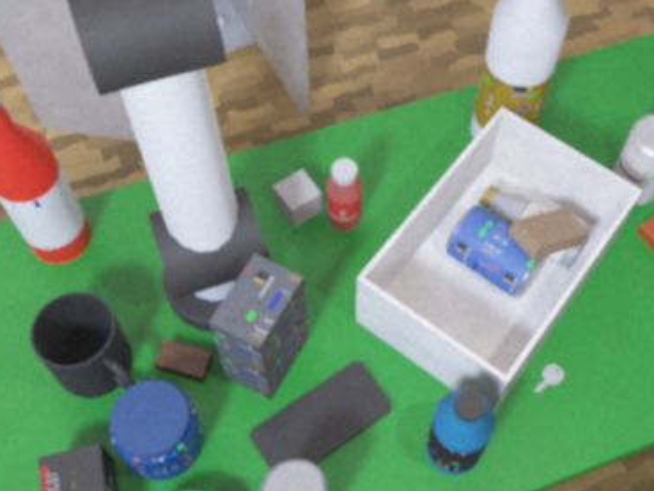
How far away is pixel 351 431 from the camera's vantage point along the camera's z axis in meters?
1.044

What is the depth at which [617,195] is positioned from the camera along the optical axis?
1086 millimetres

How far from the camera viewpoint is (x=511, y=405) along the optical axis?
3.483ft

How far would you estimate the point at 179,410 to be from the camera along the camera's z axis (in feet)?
3.182

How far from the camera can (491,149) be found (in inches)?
46.43

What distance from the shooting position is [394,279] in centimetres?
113.7

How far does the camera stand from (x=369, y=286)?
1005 millimetres

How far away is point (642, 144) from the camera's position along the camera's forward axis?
1.085 meters

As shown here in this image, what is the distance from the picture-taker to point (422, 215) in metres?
1.073

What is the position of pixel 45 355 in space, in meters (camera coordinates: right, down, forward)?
(-0.315, 0.123, 1.046)
